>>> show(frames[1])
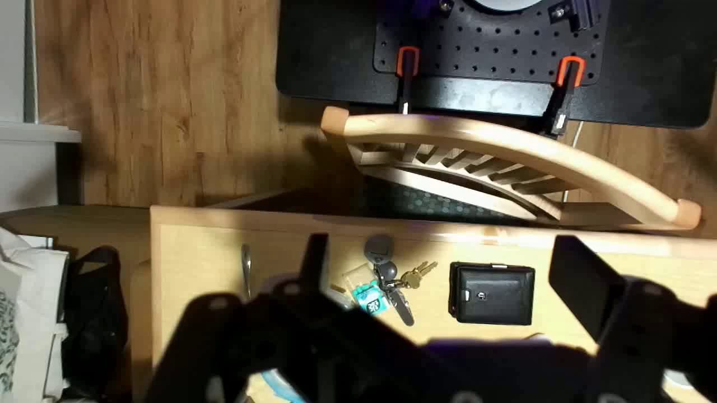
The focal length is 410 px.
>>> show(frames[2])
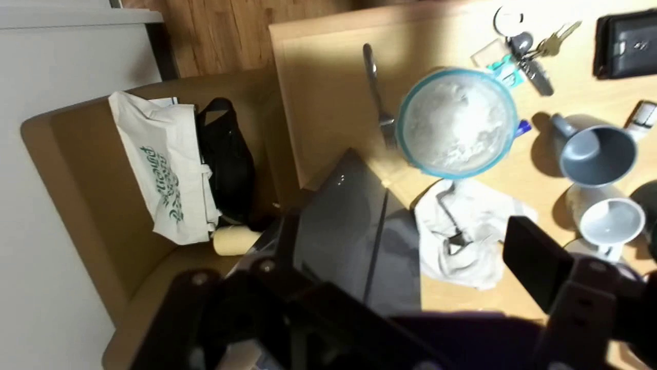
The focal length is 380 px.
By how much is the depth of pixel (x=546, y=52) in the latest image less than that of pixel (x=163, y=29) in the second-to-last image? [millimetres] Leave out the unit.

792

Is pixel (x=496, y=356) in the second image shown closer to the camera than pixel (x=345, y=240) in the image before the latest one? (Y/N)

Y.

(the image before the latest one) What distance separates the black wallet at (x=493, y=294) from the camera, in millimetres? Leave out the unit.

477

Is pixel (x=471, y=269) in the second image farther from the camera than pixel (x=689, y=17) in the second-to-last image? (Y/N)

Y.

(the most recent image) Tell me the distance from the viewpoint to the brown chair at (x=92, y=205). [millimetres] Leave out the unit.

1010

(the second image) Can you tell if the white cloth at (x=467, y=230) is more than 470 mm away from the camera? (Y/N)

Y.

